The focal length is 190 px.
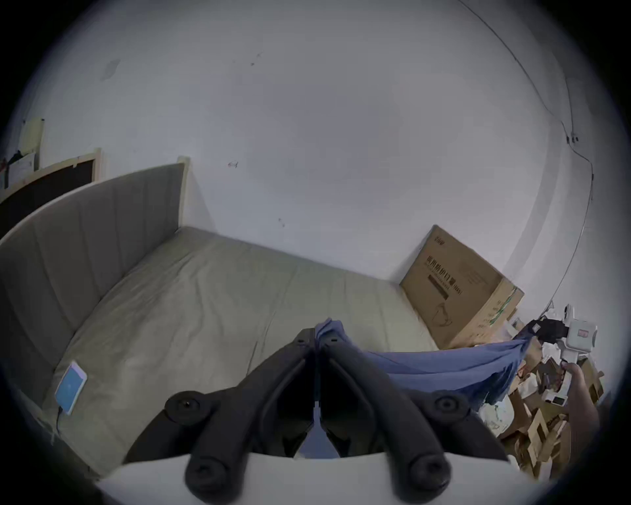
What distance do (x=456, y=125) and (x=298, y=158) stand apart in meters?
0.985

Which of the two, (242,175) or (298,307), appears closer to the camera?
(298,307)

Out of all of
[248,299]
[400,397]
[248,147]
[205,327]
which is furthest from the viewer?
[248,147]

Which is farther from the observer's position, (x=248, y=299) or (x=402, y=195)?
(x=402, y=195)

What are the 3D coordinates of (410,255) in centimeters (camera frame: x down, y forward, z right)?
(1.2, 115.1, 63.6)

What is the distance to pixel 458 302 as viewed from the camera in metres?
0.759

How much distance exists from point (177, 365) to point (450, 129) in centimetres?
159.8

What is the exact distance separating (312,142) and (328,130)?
0.101m

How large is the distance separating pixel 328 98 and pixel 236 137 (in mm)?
486

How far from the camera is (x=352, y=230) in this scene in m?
1.040

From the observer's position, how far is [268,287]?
759mm

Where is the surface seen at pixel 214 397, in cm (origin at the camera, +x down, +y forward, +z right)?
(5.4, 4.9, -3.8)

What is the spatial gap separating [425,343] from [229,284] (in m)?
0.960

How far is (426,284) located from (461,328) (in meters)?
0.379

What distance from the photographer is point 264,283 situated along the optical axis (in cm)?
77.1

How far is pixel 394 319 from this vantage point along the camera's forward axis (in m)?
0.870

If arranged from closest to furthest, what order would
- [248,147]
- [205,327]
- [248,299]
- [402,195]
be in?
[205,327] < [248,299] < [248,147] < [402,195]

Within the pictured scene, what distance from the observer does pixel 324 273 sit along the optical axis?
103.0 centimetres

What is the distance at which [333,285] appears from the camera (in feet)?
3.126

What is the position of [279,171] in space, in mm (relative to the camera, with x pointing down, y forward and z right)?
(-406, 862, -180)

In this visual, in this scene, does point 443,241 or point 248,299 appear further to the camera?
point 443,241

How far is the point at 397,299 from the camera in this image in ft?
3.483

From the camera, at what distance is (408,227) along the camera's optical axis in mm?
1050
